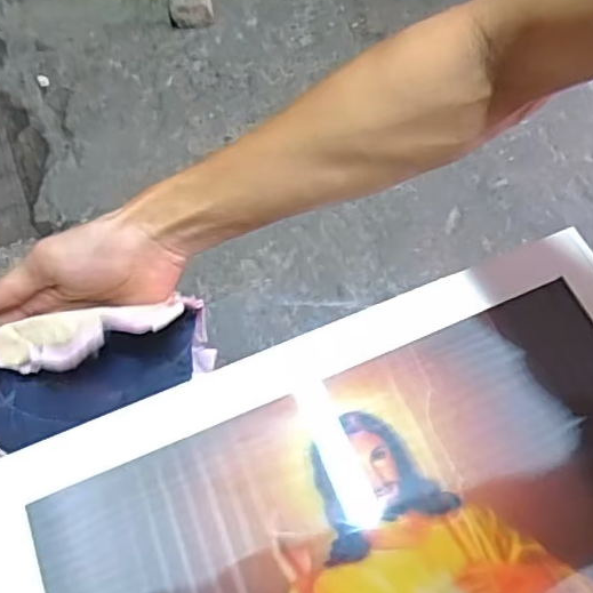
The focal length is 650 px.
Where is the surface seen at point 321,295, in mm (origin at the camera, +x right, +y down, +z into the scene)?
(49, -3, 1250)

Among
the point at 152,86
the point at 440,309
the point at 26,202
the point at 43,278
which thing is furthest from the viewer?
the point at 152,86

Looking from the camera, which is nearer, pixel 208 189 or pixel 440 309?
pixel 208 189

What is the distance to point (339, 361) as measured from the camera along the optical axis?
1.377 ft

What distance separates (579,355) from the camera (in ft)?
2.219

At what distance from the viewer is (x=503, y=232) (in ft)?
4.335

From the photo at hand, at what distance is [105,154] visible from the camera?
1.365 m

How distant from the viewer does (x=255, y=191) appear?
381 millimetres

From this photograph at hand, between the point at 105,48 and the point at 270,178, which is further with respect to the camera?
the point at 105,48

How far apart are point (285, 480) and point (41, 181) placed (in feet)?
3.772

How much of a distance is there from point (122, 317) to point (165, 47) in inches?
54.17

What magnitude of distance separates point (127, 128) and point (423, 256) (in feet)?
2.284

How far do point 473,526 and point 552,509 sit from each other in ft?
1.060

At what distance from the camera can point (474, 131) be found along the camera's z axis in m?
0.352

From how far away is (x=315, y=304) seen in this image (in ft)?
4.103

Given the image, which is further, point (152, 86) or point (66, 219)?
point (152, 86)

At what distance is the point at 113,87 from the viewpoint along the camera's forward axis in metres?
1.501

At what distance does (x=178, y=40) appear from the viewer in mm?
1597

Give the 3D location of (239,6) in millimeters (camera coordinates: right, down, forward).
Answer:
(-147, -749, 1648)

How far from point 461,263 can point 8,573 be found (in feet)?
3.507

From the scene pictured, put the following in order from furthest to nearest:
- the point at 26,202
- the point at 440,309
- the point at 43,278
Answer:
the point at 26,202 → the point at 440,309 → the point at 43,278

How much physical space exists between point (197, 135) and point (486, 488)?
1010mm

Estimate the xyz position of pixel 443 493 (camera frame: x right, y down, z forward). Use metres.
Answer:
(0.087, 0.115, 0.387)
